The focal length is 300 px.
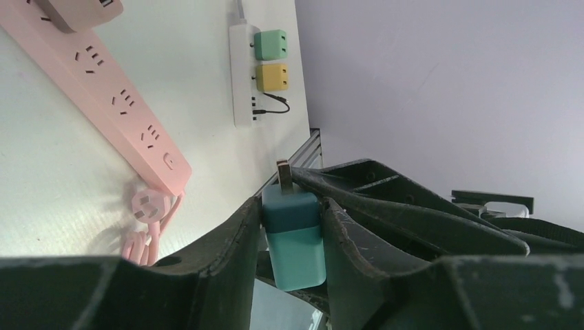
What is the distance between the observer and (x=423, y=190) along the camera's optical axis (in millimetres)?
181

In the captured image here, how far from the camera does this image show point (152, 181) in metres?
0.32

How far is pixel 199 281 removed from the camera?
0.05 meters

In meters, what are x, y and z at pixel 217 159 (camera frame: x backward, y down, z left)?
(-0.444, -0.010, 0.113)

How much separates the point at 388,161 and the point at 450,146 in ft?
0.52

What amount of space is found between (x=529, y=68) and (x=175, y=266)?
782 mm

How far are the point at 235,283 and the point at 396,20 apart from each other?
719mm

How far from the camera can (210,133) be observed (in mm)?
426

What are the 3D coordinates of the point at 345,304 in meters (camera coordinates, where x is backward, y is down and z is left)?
(-0.080, 0.038, -0.014)

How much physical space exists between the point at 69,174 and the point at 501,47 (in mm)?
765

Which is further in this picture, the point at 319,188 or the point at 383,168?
the point at 383,168

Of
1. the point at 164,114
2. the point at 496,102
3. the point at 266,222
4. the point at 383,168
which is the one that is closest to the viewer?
the point at 266,222

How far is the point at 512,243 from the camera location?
14.3 centimetres

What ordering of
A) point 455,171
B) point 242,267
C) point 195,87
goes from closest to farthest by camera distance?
point 242,267, point 195,87, point 455,171

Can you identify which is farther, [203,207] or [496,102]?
[496,102]

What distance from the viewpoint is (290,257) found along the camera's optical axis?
14.2 centimetres

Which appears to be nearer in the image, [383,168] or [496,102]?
[383,168]

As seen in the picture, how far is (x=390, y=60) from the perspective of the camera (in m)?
0.70

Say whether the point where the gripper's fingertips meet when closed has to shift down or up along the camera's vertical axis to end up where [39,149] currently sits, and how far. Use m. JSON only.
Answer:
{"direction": "up", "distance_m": 0.031}

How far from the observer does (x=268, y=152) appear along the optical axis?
0.59 meters

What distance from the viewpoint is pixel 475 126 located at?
2.277ft

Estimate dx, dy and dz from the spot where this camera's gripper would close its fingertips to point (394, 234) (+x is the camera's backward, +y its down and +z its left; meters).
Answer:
(-0.011, 0.019, -0.057)

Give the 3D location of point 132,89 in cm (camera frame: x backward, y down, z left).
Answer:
(-27.7, -7.3, 15.2)

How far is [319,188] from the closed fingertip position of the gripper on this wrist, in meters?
0.02

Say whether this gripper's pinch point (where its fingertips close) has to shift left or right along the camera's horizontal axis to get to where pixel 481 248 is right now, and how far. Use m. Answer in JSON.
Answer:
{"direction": "right", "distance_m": 0.097}

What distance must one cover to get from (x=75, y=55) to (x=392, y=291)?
0.28 meters

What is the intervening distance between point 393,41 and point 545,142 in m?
0.41
